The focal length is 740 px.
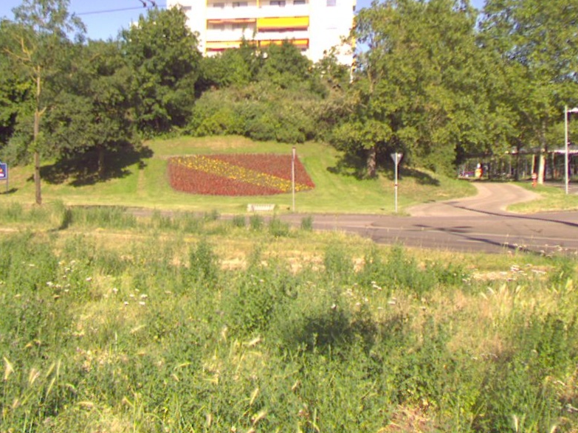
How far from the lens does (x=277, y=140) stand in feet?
173

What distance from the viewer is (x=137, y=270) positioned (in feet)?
34.8

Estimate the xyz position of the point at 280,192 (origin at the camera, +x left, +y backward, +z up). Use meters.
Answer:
(0.58, -43.55, 1.40)

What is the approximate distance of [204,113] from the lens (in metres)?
53.7

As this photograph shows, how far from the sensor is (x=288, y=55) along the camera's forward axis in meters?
62.3

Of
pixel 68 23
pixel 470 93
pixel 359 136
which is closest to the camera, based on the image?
pixel 68 23

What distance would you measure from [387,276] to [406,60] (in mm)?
37688

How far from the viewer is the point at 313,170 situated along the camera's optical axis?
49.3 m

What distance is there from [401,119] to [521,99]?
92.7ft

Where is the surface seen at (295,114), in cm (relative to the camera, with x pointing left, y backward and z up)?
(-43, -5454, 735)

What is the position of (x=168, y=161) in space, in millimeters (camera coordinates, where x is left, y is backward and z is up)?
(8296, -50020, 3709)

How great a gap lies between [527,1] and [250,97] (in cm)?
3678

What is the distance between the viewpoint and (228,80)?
57.8 metres

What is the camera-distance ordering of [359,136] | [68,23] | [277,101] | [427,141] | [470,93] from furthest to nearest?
[470,93] > [277,101] > [427,141] > [359,136] > [68,23]

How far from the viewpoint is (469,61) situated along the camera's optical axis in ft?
240

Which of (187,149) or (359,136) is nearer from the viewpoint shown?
(359,136)

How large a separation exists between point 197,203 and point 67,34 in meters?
18.1

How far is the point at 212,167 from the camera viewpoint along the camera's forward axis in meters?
48.2

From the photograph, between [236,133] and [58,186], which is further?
[236,133]

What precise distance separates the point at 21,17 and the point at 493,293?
19.9m

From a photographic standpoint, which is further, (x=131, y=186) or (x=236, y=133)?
(x=236, y=133)

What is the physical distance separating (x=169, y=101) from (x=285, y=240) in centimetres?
3552

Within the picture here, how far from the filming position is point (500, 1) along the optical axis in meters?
74.3
